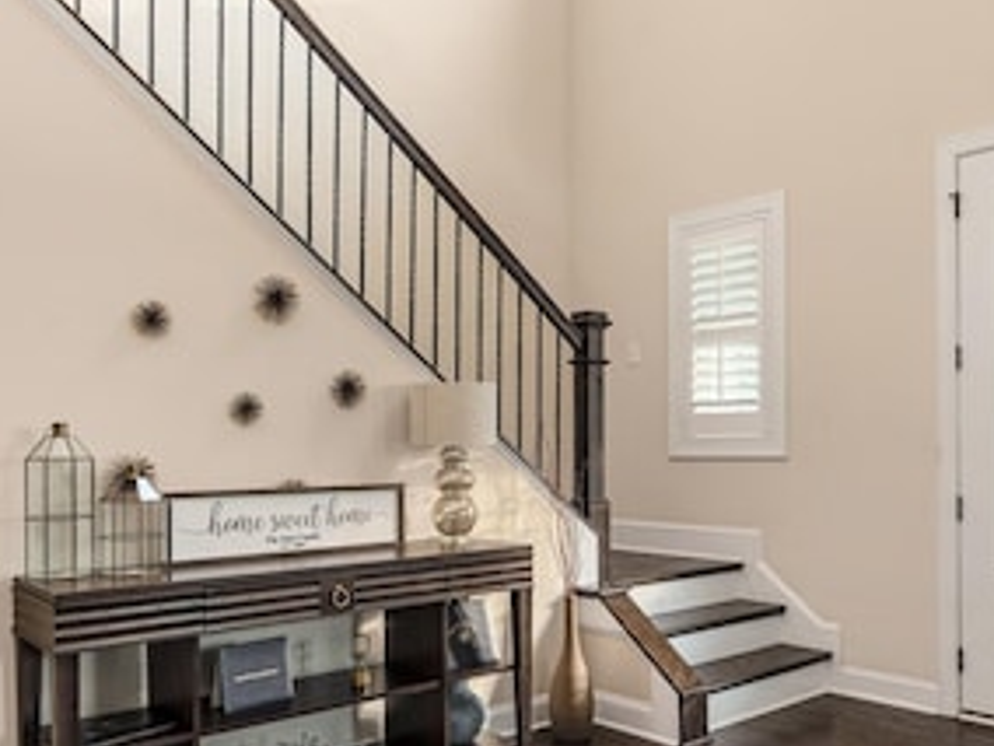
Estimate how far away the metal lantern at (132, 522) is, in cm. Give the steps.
Endpoints: (134, 458), (131, 572)
True size ≈ 33.8 cm
Size in the image = √((134 − 131)² + (572 − 458)²) = 114 px
Focal length ≈ 1030 px
Depth = focal length × true size ÷ size in the image = 1030 × 33.8 ÷ 114 = 305.4 cm
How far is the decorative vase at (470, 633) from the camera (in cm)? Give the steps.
Endpoints: (463, 599), (476, 668)
True size ≈ 26.0 cm
Size in the image = √((476 − 463)² + (668 − 599)²) = 70 px
Depth = focal length × true size ÷ size in the image = 1030 × 26.0 ÷ 70 = 382.6 cm
